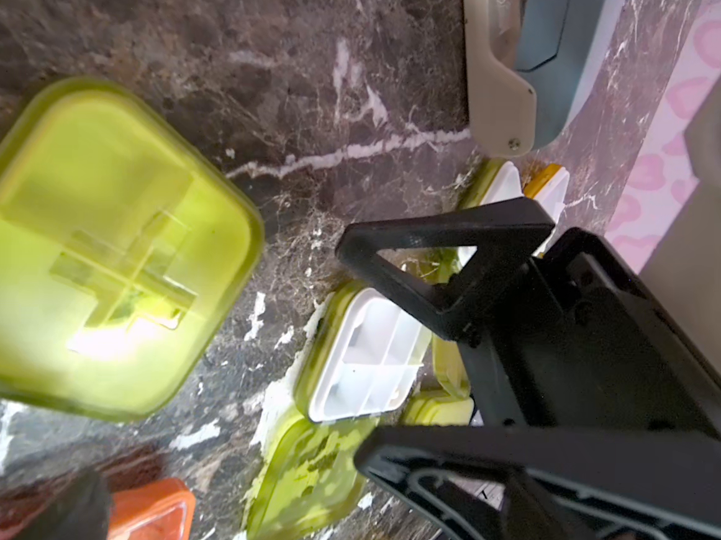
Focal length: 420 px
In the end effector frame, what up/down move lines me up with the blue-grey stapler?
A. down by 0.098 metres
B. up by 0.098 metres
B
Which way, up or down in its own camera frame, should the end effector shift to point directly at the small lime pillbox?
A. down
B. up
B
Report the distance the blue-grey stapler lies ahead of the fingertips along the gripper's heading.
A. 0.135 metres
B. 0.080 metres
A
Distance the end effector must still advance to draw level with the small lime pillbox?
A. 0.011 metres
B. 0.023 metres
B
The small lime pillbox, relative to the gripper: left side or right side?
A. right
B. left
B
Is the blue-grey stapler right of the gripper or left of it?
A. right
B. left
A
